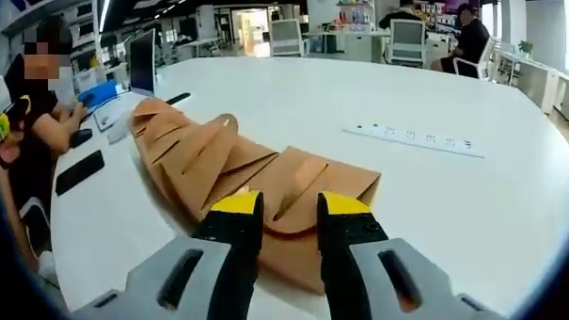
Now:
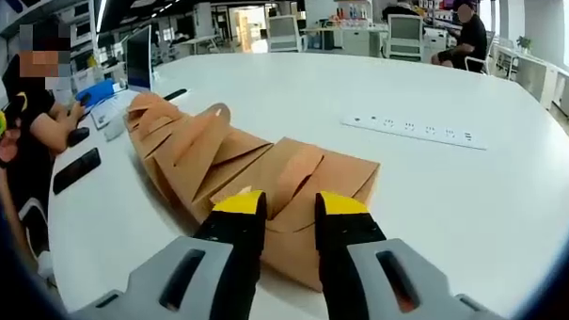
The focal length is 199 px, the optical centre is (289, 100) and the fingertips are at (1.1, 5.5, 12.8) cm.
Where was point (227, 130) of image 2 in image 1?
[234, 139]
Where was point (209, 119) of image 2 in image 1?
[217, 128]
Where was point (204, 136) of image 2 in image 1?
[212, 145]
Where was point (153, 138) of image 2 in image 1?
[160, 145]
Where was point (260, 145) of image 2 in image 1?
[266, 154]
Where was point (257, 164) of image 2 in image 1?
[263, 172]
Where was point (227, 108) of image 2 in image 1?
[234, 119]
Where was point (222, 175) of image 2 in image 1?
[230, 184]
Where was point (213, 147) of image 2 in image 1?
[221, 156]
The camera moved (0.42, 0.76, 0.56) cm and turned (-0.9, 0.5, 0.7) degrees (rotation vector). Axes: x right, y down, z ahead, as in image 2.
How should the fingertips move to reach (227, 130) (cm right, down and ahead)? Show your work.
In image 1: (234, 139)
Lens distortion: small
Corrected for the turn = (234, 139) rotated by (0.9, -0.5, -0.7) degrees = (233, 137)
Shift in y = 137 − 130 = 7 px, too small to triangulate
Estimated depth ≈ 16.1 cm
Right of the camera ≈ -5.3 cm
Down from the camera ≈ 2.6 cm
Offset = (right, down, depth) − fingertips = (-5.3, 2.6, 16.1) − (1.1, 5.5, 12.8) = (-6.4, -2.9, 3.3) cm
Between the fingers? no
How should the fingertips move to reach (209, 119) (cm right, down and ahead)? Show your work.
In image 1: (217, 128)
Lens distortion: small
Corrected for the turn = (217, 128) rotated by (0.9, -0.5, -0.7) degrees = (216, 126)
Shift in x = 216 − 209 = 7 px, too small to triangulate
Estimated depth ≈ 17.7 cm
Right of the camera ≈ -7.6 cm
Down from the camera ≈ 1.8 cm
Offset = (right, down, depth) − fingertips = (-7.6, 1.8, 17.7) − (1.1, 5.5, 12.8) = (-8.7, -3.7, 4.9) cm
Between the fingers? no
